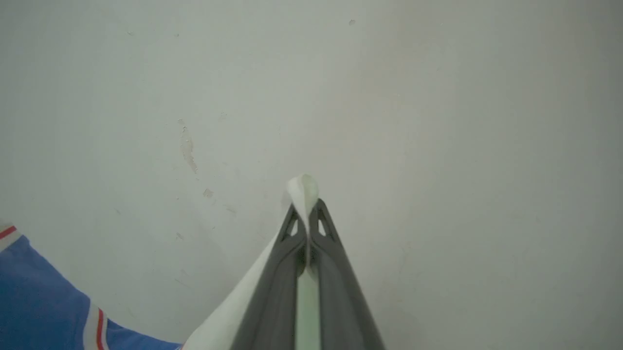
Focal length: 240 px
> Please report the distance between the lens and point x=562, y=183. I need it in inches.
12.8
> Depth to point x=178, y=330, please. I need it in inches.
17.5
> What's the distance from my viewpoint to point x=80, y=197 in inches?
16.5
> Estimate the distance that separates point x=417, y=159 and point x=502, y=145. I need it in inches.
4.6
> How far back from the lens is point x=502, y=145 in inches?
12.9
